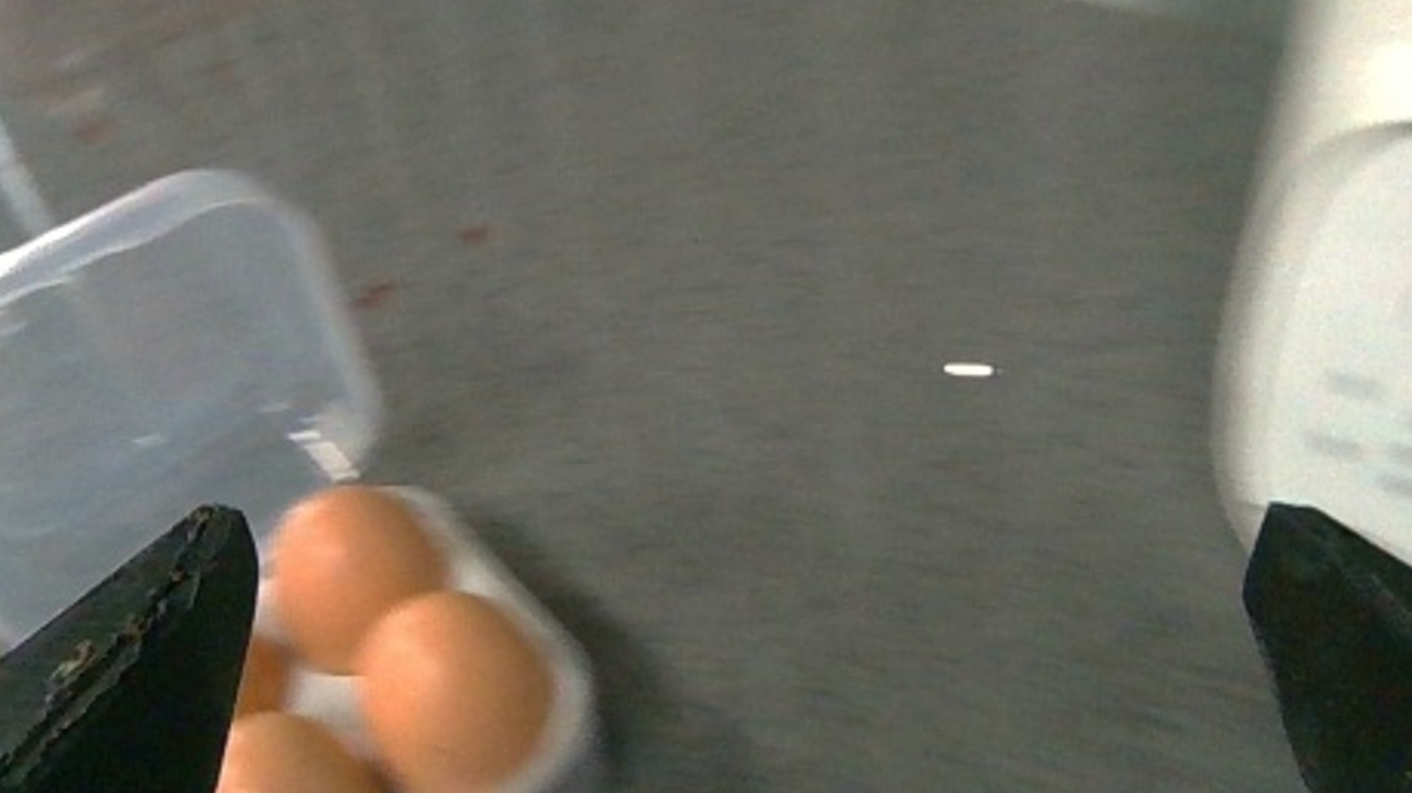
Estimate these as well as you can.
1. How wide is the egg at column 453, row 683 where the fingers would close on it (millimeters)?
The egg at column 453, row 683: about 38 millimeters.
